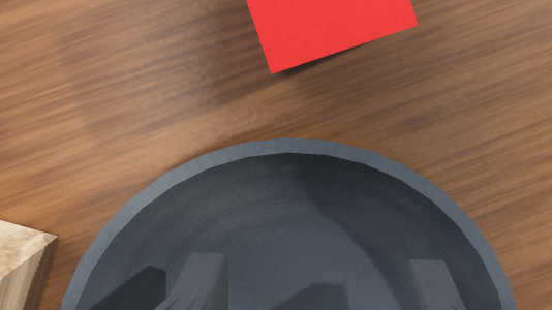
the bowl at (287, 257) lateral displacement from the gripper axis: left by 0.007 m
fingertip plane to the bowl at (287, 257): 0.012 m
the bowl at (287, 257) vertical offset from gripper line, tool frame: up by 0.003 m
